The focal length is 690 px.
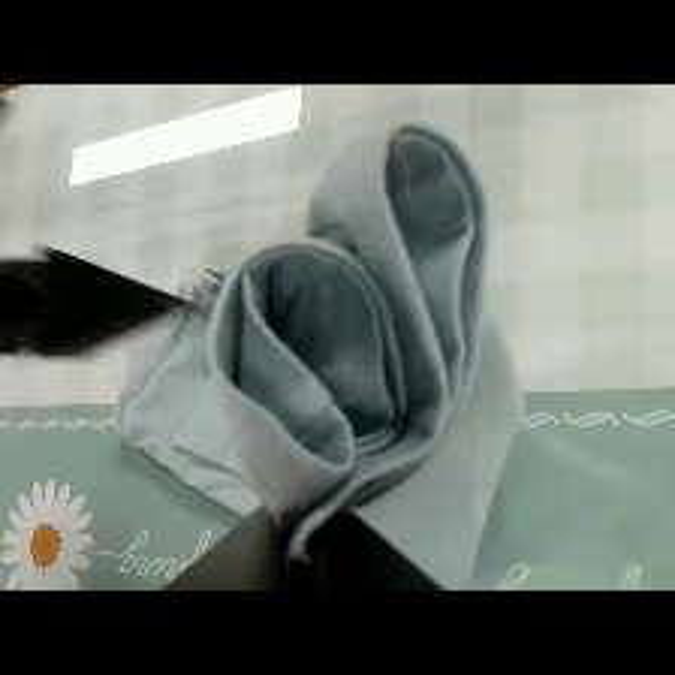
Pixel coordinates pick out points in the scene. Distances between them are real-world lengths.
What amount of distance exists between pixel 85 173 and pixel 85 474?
30.7 cm

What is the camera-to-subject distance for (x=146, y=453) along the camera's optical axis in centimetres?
59.4

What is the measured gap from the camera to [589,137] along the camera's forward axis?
0.466 m

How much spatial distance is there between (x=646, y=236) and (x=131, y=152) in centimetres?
47.1

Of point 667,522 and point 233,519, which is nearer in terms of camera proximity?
point 667,522

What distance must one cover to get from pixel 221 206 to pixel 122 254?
11.5cm

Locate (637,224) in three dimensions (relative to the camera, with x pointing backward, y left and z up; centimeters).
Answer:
(-43.8, -21.8, 9.6)

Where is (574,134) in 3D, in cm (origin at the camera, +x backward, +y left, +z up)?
(-47.1, -19.1, 16.4)

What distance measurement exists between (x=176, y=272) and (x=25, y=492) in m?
0.256

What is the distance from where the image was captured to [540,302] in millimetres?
457

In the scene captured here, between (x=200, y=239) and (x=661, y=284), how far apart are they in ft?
1.203

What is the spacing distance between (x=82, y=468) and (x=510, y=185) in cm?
43.2

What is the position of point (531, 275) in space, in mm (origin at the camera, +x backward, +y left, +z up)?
(-464, -161, 67)

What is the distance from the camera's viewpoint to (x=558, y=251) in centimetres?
45.9

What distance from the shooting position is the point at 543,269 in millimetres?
461

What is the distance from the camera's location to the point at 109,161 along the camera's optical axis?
0.691 meters

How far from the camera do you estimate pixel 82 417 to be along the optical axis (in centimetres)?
64.2

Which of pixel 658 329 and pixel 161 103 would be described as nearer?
pixel 658 329

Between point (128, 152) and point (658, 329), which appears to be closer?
point (658, 329)

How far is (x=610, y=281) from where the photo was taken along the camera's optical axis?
0.439m

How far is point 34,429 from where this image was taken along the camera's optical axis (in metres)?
0.670
